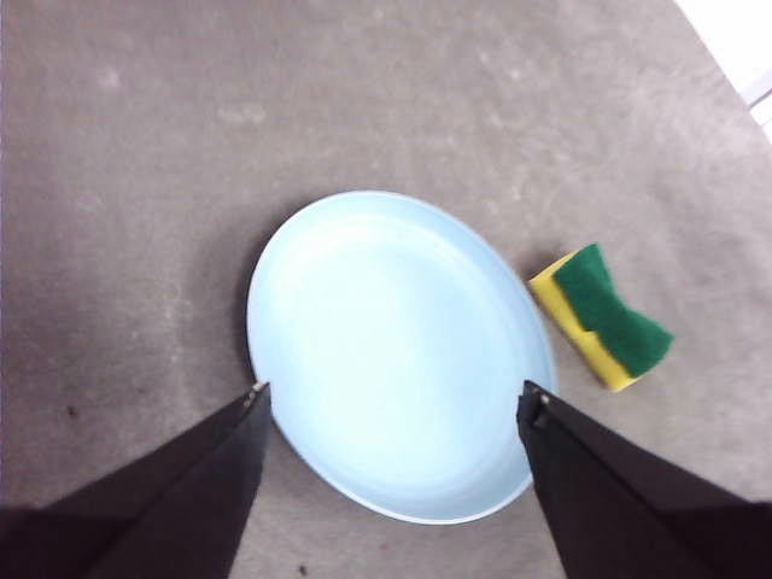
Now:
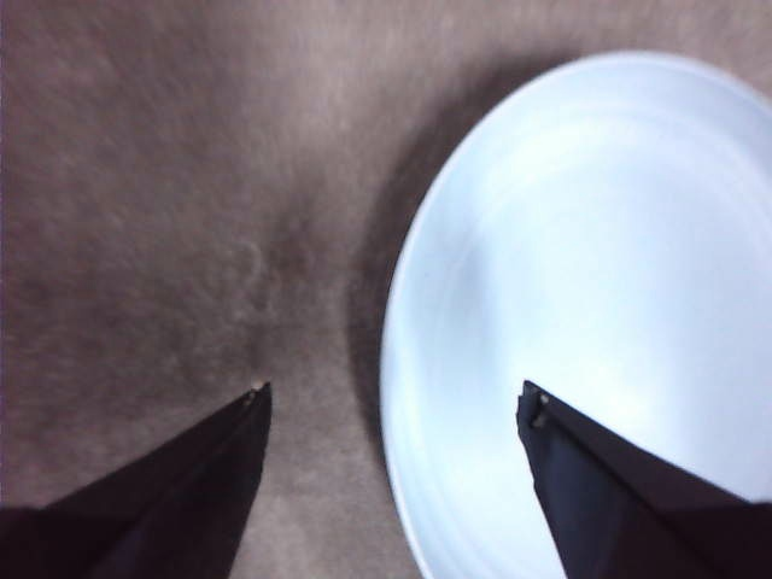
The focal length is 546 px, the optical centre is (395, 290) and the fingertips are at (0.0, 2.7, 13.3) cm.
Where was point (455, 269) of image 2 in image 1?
[283, 297]
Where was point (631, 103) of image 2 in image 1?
[377, 217]
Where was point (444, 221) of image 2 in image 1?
[273, 271]
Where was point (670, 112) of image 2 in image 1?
[400, 223]
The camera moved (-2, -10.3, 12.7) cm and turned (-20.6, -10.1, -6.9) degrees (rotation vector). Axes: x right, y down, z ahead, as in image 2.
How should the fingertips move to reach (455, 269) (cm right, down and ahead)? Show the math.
Match in image 1: (283, 297)
Lens distortion: small
Without the rotation = (283, 297) rotated by (20.6, 10.1, 6.9) degrees = (390, 86)
Shift in y = 86 - 269 = -183 px
Pixels from centre = 86 - 290 = -204 px
Depth = (focal length * move down - pixels from centre * move ahead) / shift = (546 * (-10.3) - (-204) * 12.7) / (-183) = (-5623.8 - (-2590.8)) / (-183) = -3033 / (-183) = 16.6 cm
Right of the camera = (x - centre x) * depth / focal length = (455 - 395) * 16.6 / 546 = 1.8 cm
Down from the camera = (y - centre y) * depth / focal length = (269 - 290) * 16.6 / 546 = -0.6 cm
Offset = (right, down, depth) - fingertips = (1.8, -0.6, 16.6) - (0.0, 2.7, 13.3) = (1.8, -3.3, 3.3) cm
Would closing now pinch that exact spot? no
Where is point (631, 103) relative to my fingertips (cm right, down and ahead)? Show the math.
Match in image 1: (377, 217)
Lens distortion: small
Without the rotation = (377, 217) rotated by (20.6, 10.1, 6.9) degrees = (502, -1)
Shift in x = 502 - 631 = -129 px
Pixels from centre = 502 - 395 = 107 px
Depth = (focal length * move right - pixels from centre * move ahead) / shift = (546 * (-2) - 107 * 12.7) / (-129) = (-1092 - 1358.9) / (-129) = -2450.9 / (-129) = 19.0 cm
Right of the camera = (x - centre x) * depth / focal length = (631 - 395) * 19.0 / 546 = 8.2 cm
Down from the camera = (y - centre y) * depth / focal length = (103 - 290) * 19.0 / 546 = -6.5 cm
Offset = (right, down, depth) - fingertips = (8.2, -6.5, 19.0) - (0.0, 2.7, 13.3) = (8.2, -9.2, 5.7) cm
Would closing now pinch that exact spot? no
